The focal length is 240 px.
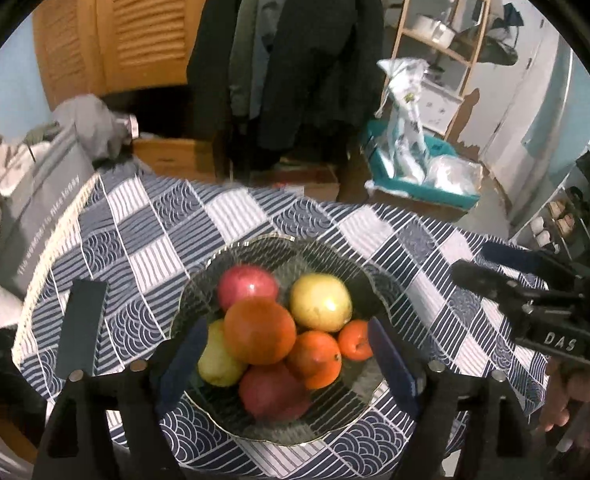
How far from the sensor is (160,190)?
0.359m

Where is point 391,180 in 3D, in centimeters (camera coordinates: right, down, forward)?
(22.3, -13.7, 51.5)

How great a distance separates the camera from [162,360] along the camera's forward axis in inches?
2.84

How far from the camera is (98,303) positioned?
0.247 meters

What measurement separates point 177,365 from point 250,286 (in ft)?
0.557

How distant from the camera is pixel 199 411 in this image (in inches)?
7.93

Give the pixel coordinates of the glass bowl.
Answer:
(194, 296)

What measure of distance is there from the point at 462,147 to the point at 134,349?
7.137 feet

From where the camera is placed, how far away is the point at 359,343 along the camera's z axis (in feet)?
0.745

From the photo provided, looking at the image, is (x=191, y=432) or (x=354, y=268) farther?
(x=354, y=268)

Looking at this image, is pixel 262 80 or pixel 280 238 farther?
pixel 262 80

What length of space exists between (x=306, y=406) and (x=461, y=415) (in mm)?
257

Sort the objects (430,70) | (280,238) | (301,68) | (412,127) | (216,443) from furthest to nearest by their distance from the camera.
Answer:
(430,70) > (412,127) > (301,68) > (280,238) > (216,443)

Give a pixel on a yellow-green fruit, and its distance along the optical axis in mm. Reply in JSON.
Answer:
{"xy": [218, 359], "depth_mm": 202}

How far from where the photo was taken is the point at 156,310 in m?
0.270

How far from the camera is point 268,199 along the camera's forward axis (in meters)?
0.379

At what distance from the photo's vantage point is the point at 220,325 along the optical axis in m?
0.230

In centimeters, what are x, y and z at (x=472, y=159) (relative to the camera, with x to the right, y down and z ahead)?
(147.9, -68.6, 153.7)

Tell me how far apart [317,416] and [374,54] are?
2.291ft
